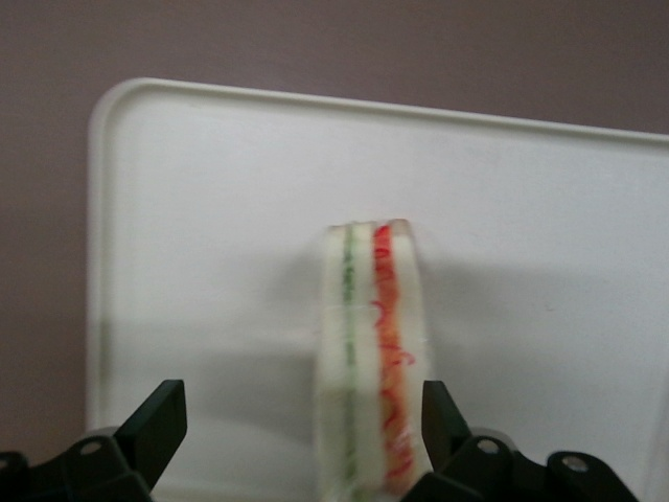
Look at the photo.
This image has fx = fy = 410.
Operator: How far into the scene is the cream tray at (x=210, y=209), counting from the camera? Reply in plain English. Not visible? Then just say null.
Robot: It's roughly 24 cm from the lens.
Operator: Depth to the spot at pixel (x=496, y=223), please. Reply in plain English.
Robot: I'd say 24 cm.
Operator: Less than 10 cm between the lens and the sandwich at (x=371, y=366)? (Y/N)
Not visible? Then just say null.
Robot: N.
